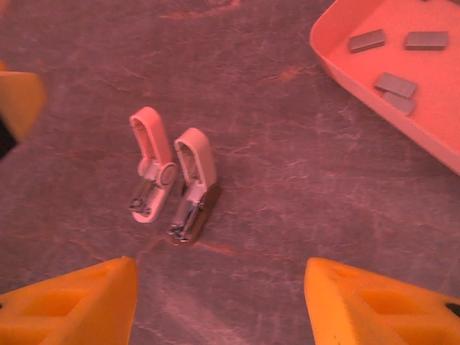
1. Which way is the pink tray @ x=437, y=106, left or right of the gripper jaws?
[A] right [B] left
A
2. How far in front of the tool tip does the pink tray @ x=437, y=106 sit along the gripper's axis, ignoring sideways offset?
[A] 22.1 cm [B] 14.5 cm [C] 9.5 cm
B
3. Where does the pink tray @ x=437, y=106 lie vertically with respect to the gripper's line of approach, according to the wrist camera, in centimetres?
up 1.3 cm
